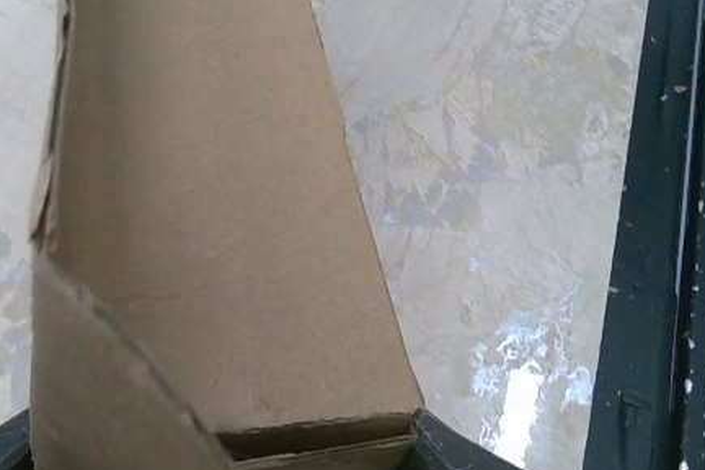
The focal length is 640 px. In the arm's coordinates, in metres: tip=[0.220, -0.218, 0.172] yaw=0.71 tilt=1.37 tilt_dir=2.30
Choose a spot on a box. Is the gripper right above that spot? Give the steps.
Box: at (224, 390)
Spot straight below the gripper: (234, 394)
Offset right in the picture: about 0.003 m
Offset up in the picture: about -0.015 m
Picture right, in the arm's axes = (cos(yaw), sin(yaw)) = (cos(0.71), sin(0.71)) = (0.758, 0.652)
Picture up, in the arm's axes = (-sin(yaw), cos(yaw)) = (-0.652, 0.758)
Move = offset right * picture right + offset up * picture up = 0.003 * (0.758, 0.652) + (-0.015) * (-0.652, 0.758) = (0.012, -0.009) m
Target = tip + move = (0.220, -0.218) + (0.012, -0.009) = (0.232, -0.227) m
Length of the move = sqrt(0.012^2 + (-0.009)^2) = 0.015 m
Lined up (within 0.02 m)? 0.015 < 0.02, so yes
